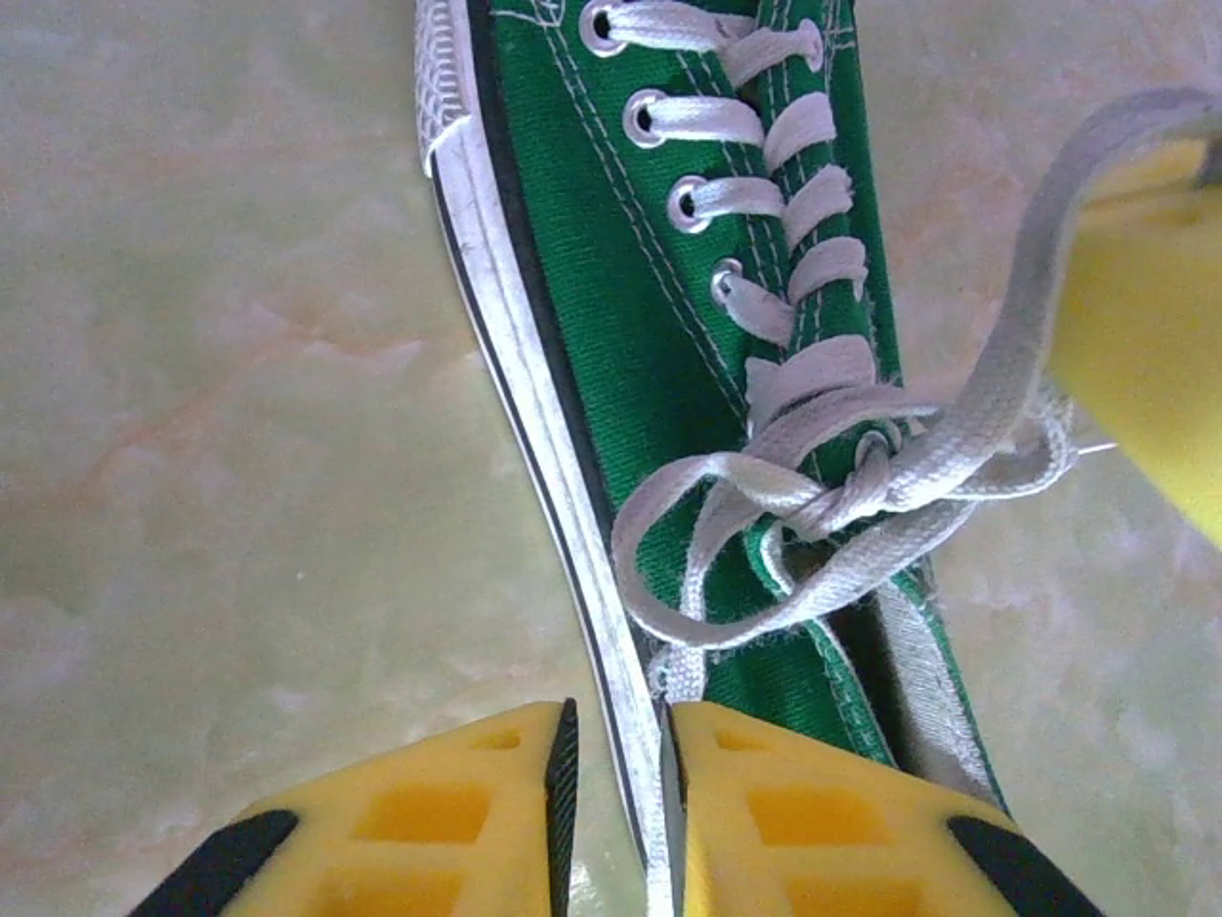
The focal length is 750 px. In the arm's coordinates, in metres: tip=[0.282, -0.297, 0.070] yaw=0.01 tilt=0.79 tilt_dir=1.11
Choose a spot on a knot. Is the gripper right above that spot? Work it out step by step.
Knot: at (850, 488)
Going straight down, the gripper lands at: (504, 656)
Gap right in the picture ≈ 0.031 m
Gap up in the picture ≈ 0.028 m
Picture right, in the arm's axes = (cos(yaw), sin(yaw)) = (cos(0.01), sin(0.01)) = (1.000, 0.010)
Picture up, in the arm's axes = (-sin(yaw), cos(yaw)) = (-0.010, 1.000)
Move = gap right × picture right + gap up × picture up = 0.031 × (1.000, 0.010) + 0.028 × (-0.010, 1.000) = (0.031, 0.028) m
Goal = tip + move = (0.282, -0.297) + (0.031, 0.028) = (0.313, -0.269) m
Length of the move = √(0.031² + 0.028²) = 0.042 m
Lined up (within 0.02 m)? 0.042 ≥ 0.02, so no
